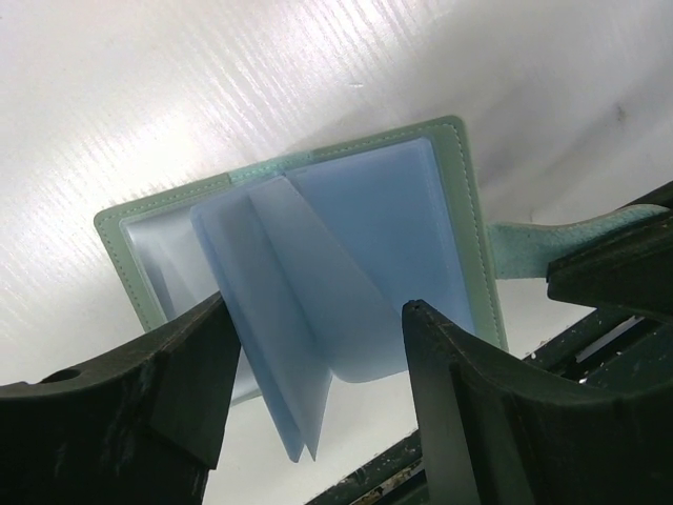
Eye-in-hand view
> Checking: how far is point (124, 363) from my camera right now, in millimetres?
86 millimetres
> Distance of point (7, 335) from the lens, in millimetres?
180 millimetres
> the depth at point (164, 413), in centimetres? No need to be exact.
9 centimetres
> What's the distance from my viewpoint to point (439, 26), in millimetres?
170 millimetres
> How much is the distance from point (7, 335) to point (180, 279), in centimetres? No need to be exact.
8 centimetres
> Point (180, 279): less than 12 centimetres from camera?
no
